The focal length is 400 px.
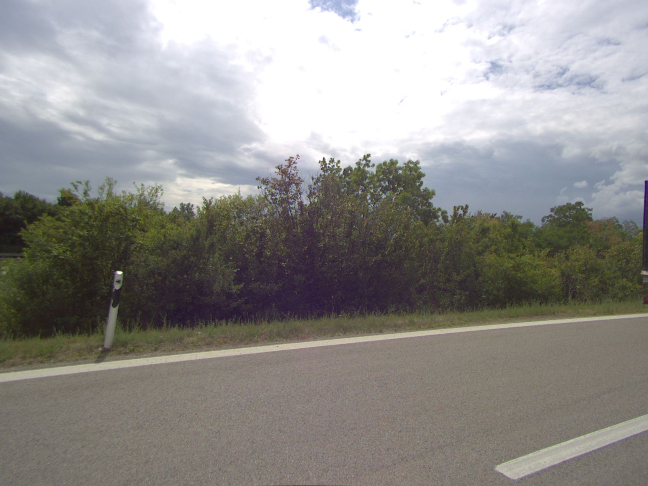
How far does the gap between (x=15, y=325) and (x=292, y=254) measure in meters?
7.51

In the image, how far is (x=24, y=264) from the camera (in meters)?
10.3

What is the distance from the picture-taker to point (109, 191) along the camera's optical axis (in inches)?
511

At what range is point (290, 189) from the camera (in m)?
13.1

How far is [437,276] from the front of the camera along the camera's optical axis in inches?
622

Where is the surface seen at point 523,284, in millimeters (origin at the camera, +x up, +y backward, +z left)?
(-1660, -16782, -8206)

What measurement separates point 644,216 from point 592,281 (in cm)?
1102

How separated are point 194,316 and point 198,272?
4.05 feet

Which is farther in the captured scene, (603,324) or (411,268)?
(411,268)

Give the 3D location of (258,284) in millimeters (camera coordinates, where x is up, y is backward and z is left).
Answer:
(-1269, -12481, 2068)

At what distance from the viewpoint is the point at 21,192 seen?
54.6 meters

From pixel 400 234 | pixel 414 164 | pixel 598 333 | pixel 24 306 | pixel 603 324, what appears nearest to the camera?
pixel 598 333

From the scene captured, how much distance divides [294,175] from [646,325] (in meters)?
9.54

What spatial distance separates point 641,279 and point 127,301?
42.0 feet

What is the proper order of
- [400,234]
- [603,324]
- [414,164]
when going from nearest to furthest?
[603,324] → [400,234] → [414,164]

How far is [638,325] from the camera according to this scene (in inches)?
334

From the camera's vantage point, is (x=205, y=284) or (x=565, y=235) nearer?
(x=205, y=284)

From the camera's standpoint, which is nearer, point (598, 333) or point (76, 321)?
point (598, 333)

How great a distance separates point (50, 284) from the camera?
9546mm

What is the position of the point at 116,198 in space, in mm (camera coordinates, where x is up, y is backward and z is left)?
(1300, -11873, 6302)

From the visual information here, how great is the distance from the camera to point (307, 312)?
1249 centimetres

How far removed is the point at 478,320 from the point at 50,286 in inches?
394

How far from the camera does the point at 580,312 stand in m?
10.0
